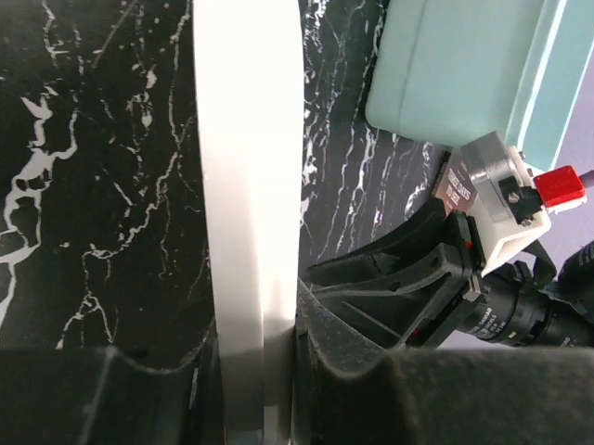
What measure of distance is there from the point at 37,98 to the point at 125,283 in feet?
0.379

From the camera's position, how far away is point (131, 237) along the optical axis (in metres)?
0.234

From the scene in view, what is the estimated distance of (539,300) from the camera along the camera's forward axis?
10.98 inches

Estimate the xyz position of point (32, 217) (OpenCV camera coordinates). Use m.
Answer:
(-0.130, -0.003, 0.187)

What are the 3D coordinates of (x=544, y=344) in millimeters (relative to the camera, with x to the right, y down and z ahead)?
(167, 83, 281)

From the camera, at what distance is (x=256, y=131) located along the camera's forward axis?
74mm

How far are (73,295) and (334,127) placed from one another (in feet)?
0.840

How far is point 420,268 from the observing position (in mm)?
263

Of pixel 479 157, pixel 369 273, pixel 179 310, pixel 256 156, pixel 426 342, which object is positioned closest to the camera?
pixel 256 156

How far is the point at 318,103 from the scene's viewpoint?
0.342 m

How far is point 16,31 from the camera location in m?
0.163

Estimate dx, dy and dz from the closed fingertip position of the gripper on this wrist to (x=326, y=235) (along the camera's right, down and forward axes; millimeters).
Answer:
(43, -6, 261)

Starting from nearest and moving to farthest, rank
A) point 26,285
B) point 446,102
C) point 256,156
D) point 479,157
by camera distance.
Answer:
point 256,156
point 26,285
point 479,157
point 446,102

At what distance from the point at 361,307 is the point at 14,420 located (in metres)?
0.266

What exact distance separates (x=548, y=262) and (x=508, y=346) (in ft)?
0.213

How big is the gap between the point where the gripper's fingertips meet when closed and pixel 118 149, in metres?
0.121

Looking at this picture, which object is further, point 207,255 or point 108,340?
point 207,255

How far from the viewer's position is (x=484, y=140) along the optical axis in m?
0.254

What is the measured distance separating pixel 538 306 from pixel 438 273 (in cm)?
8.4

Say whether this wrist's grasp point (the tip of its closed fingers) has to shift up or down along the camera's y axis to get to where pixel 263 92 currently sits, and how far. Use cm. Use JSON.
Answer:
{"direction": "up", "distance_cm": 4.3}

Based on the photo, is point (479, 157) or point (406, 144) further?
point (406, 144)

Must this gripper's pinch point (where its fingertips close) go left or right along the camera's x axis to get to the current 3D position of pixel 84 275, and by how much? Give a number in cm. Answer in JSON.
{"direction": "left", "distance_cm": 10.6}

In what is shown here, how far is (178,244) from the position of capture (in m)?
0.265

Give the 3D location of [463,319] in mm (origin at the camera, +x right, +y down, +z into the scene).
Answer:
(107, 63, 267)

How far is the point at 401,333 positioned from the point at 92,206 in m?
0.208

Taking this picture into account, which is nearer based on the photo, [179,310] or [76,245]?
[179,310]

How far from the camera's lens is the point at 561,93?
1.484ft
